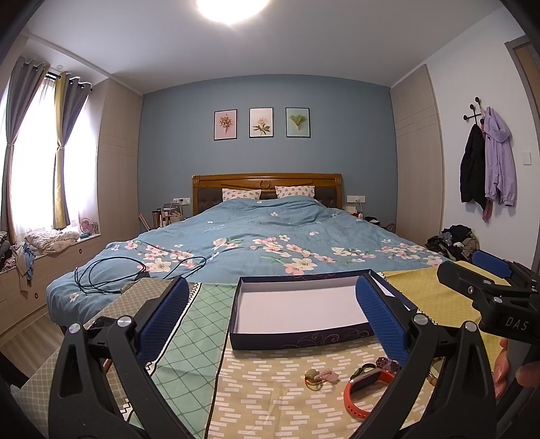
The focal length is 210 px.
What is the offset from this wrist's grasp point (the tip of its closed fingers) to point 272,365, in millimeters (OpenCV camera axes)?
(1, 152, 84)

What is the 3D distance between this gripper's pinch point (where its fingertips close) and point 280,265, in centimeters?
55.7

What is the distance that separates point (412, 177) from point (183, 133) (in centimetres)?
296.5

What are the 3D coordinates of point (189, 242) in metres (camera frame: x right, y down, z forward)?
(-0.463, 0.137, 1.102)

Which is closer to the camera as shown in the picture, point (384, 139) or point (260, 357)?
point (260, 357)

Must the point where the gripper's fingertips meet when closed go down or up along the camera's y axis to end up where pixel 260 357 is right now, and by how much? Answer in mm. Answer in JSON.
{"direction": "down", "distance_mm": 150}

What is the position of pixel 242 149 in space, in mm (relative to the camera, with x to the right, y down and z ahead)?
(-361, -829, 2426)

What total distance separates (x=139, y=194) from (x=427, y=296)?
316.6cm

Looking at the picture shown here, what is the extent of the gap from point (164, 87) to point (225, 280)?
3024 millimetres

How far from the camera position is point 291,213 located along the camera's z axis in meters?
1.92

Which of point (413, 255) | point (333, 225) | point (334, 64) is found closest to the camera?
point (413, 255)

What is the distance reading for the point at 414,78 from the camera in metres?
1.62

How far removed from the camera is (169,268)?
75.1 cm

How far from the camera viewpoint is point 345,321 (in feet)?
0.98

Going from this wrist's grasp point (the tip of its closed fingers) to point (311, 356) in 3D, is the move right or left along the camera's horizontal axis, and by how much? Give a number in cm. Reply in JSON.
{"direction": "right", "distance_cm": 5.2}

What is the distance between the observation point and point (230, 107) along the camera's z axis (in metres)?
2.35

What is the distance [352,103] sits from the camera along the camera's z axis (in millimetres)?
2310

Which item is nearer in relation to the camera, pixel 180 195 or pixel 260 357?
pixel 260 357

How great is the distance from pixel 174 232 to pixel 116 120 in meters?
1.98

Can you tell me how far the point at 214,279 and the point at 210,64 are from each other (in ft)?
8.17

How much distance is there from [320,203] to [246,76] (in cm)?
192.4

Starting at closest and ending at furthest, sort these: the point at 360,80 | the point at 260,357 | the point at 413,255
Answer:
the point at 260,357 → the point at 413,255 → the point at 360,80

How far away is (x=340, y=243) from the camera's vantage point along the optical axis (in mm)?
1091

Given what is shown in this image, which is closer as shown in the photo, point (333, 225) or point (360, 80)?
point (333, 225)

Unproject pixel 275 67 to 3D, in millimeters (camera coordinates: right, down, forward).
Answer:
(47, -1884, 2111)

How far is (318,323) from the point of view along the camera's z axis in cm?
30.2

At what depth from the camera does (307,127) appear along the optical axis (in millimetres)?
2373
